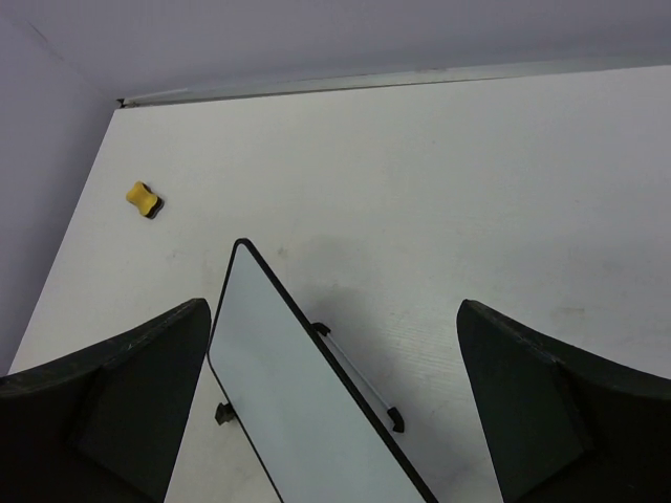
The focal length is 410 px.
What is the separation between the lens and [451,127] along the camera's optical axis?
523 mm

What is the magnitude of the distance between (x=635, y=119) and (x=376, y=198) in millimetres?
293

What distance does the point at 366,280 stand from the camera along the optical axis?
49.7 cm

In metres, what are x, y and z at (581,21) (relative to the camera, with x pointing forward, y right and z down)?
(0.457, 0.278, -0.256)

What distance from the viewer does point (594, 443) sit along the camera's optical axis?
0.227 ft

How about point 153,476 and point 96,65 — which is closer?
point 153,476

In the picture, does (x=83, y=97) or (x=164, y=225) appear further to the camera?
(x=83, y=97)

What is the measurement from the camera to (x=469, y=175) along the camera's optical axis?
49.1 cm

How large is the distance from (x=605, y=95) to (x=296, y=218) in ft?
1.298

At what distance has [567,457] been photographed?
0.077 m

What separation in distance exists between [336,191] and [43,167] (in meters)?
0.587

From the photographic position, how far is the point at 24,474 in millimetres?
65

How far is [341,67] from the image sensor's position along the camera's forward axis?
0.617 metres

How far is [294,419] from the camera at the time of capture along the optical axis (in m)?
0.377

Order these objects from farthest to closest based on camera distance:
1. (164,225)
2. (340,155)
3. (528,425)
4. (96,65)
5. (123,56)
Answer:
(96,65), (123,56), (164,225), (340,155), (528,425)

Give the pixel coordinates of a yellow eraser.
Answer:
(143, 200)

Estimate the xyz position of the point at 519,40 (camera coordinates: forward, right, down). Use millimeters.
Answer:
(496, 226, -255)

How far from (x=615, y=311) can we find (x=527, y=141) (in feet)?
0.687
